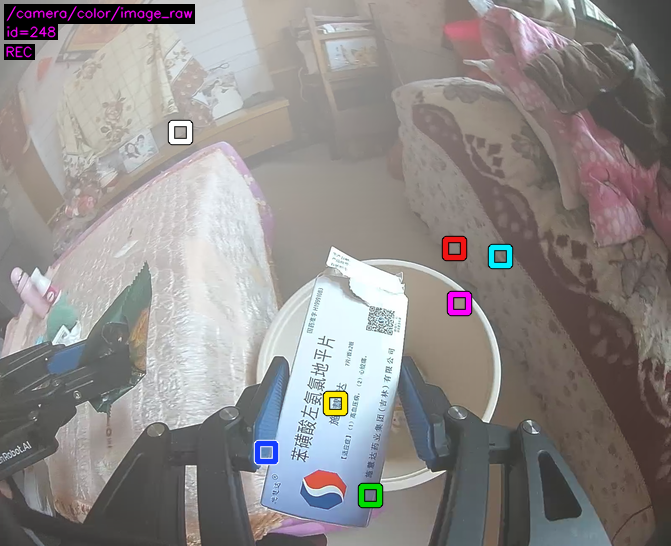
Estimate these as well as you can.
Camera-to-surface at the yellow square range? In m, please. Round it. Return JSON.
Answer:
{"value_m": 0.09}
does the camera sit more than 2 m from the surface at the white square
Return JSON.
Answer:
{"value": false}
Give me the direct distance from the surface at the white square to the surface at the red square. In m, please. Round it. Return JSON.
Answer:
{"value_m": 1.68}
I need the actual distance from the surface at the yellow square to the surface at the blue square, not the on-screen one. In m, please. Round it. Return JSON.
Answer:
{"value_m": 0.03}
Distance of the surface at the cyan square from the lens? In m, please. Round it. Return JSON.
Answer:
{"value_m": 0.44}
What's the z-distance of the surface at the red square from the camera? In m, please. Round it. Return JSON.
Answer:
{"value_m": 0.67}
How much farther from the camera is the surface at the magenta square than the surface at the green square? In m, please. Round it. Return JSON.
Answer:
{"value_m": 0.20}
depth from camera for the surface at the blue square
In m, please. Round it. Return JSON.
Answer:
{"value_m": 0.07}
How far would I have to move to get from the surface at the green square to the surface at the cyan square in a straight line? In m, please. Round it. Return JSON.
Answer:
{"value_m": 0.50}
